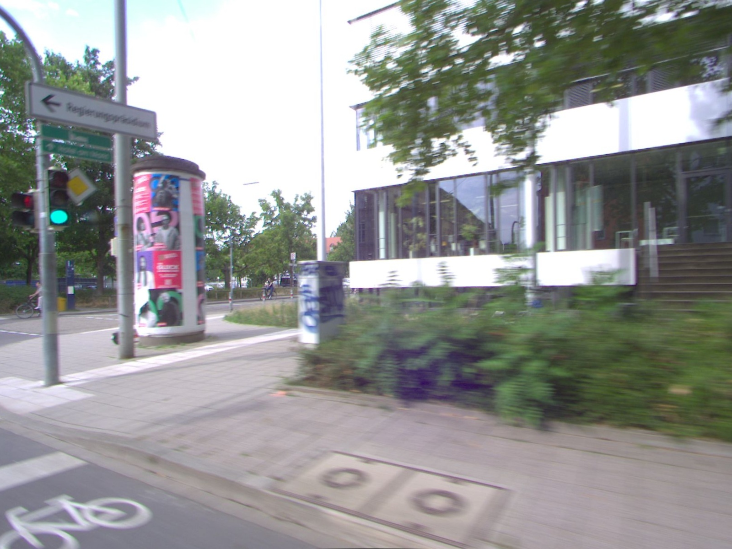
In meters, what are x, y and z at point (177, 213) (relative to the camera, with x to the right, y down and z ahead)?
(-4.25, -1.32, 10.17)

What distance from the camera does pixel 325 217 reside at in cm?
1672

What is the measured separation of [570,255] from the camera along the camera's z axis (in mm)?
15736

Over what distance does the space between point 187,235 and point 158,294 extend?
1425mm

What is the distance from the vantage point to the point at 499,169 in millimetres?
5932

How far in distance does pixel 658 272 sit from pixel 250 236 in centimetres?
3845

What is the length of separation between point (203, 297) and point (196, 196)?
2.28 m

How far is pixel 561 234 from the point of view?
16806 millimetres

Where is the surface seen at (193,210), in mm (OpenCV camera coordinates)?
(-3989, -1430, 10458)

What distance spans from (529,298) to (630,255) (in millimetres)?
11659

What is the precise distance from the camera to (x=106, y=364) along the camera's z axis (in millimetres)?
8090

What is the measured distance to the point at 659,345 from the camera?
4.10m

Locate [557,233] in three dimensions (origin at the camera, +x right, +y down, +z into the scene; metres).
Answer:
(6.91, -1.42, 16.18)

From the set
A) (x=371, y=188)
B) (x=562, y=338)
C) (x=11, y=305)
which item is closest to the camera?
(x=562, y=338)

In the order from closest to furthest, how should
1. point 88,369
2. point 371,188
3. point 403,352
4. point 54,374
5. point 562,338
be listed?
1. point 562,338
2. point 403,352
3. point 54,374
4. point 88,369
5. point 371,188

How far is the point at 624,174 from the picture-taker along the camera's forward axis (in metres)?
20.5

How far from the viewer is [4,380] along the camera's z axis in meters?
7.14

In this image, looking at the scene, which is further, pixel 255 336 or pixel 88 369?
pixel 255 336

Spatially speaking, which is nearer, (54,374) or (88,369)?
(54,374)

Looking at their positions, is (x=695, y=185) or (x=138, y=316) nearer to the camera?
(x=138, y=316)

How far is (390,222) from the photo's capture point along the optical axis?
2083 cm

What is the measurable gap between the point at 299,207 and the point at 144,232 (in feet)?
125

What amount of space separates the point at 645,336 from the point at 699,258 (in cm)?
733
